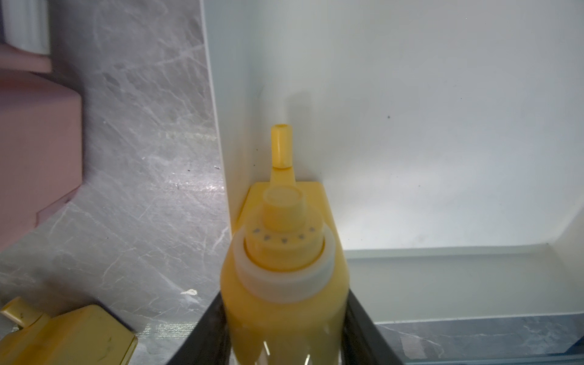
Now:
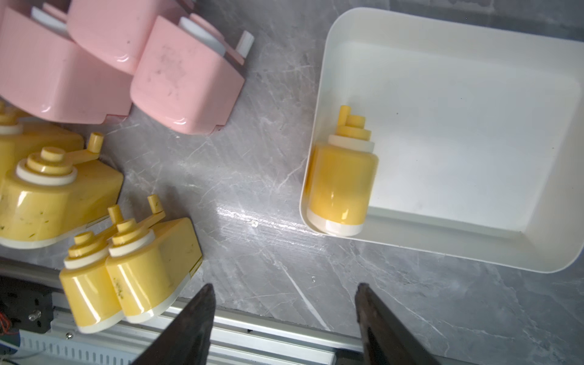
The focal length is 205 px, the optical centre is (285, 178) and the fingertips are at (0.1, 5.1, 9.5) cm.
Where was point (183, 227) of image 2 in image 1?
[88, 320]
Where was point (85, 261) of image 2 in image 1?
out of view
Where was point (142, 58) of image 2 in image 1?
out of view
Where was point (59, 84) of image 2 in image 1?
out of view
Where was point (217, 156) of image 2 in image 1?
[97, 225]
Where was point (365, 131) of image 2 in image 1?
[307, 248]
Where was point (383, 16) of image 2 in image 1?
out of view
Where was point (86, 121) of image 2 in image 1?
out of view
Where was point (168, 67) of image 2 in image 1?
out of view
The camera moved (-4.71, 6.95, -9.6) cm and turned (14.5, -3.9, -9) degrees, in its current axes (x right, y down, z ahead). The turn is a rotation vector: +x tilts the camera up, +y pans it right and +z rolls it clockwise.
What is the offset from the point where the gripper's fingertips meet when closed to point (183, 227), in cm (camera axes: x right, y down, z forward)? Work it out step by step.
Match in image 1: (88, 320)
Lens distortion: small
With the camera's turn undone = (88, 320) rotated by (-14.5, 3.9, 9) degrees = (49, 359)
Parallax in x = 49 − 183 = -134 px
Pixels from centre = 49 − 285 = -236 px
Depth = (focal length × move right − pixels from centre × move ahead) / parallax = (205 × (-4.71) − (-236) × (-9.6)) / (-134) = (-965.55 − 2265.6) / (-134) = -3231.15 / (-134) = 24.1 cm
Right of the camera ≈ -12.1 cm
Down from the camera ≈ 5.4 cm
Offset = (right, down, depth) − fingertips = (-12.1, 5.4, 24.1) − (0.1, 5.1, 9.5) = (-12.2, 0.3, 14.6) cm
Between the fingers? no
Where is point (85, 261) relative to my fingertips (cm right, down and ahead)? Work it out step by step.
Match in image 1: out of view, so can't triangulate
Depth by eye ≈ 18.6 cm
Right of the camera ≈ -18.2 cm
Down from the camera ≈ 7.0 cm
Offset = (right, down, depth) − fingertips = (-18.2, 7.0, 18.6) − (0.1, 5.1, 9.5) = (-18.3, 1.9, 9.1) cm
Between the fingers? no
